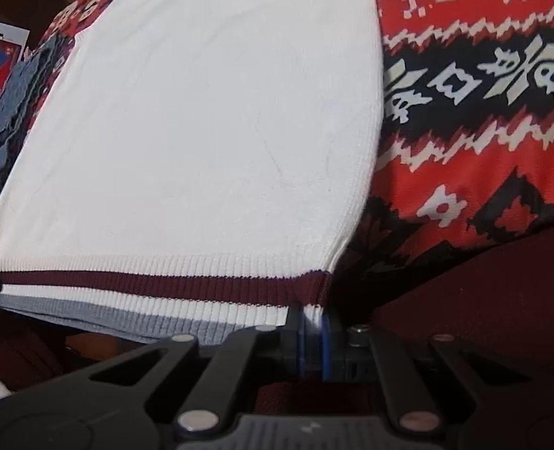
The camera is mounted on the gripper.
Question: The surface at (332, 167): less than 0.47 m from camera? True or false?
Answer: True.

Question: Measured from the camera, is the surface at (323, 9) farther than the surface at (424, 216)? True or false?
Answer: True.

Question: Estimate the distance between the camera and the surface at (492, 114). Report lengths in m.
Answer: 0.174 m.

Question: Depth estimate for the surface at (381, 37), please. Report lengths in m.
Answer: 0.233 m.

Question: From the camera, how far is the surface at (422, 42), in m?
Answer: 0.217 m.

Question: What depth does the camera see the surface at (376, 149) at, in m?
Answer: 0.192 m.

